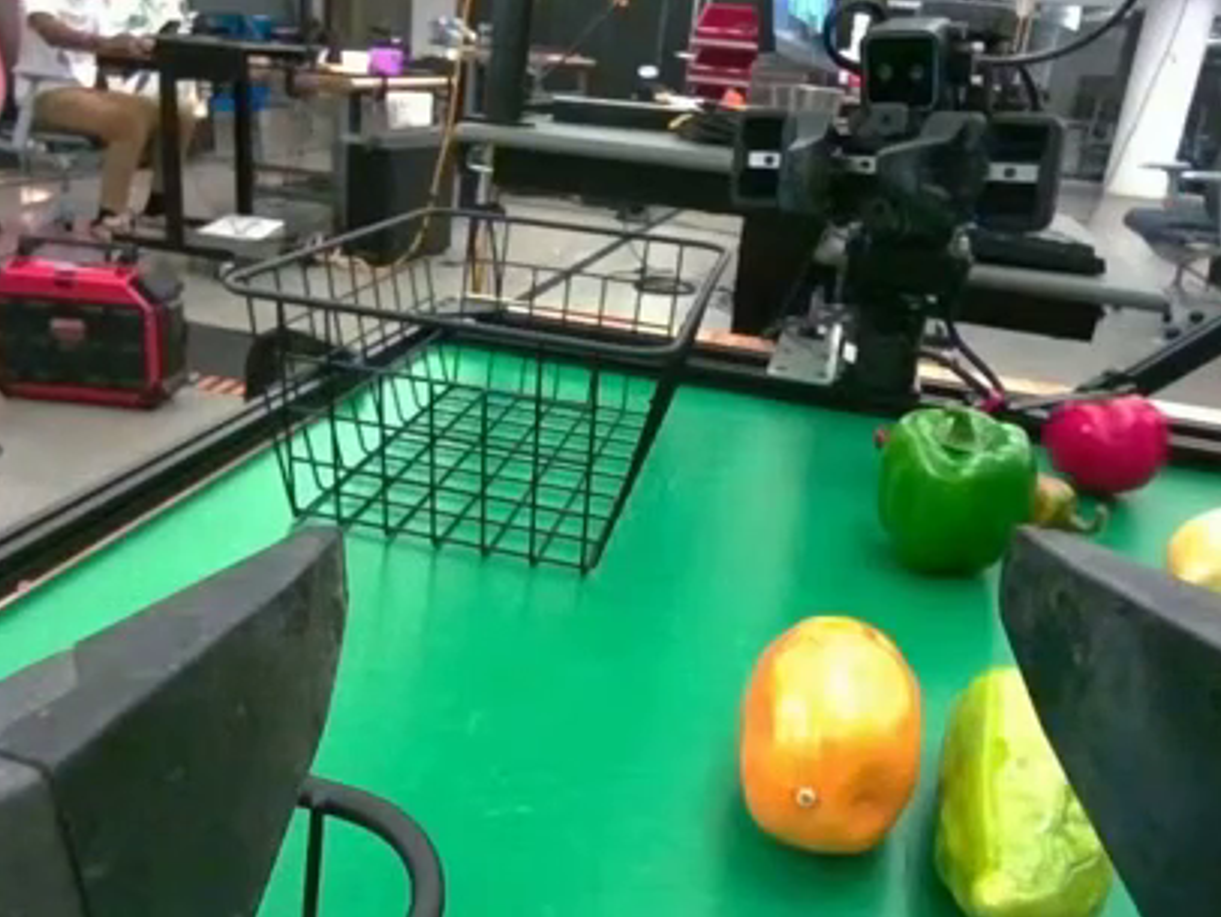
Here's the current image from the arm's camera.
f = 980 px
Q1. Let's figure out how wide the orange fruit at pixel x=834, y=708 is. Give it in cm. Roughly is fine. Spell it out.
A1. six centimetres

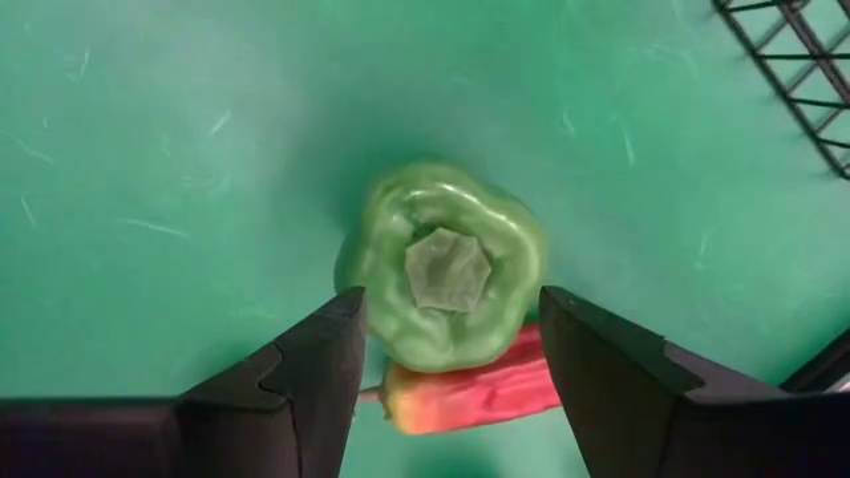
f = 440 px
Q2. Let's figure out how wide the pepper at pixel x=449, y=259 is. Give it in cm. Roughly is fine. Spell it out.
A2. six centimetres

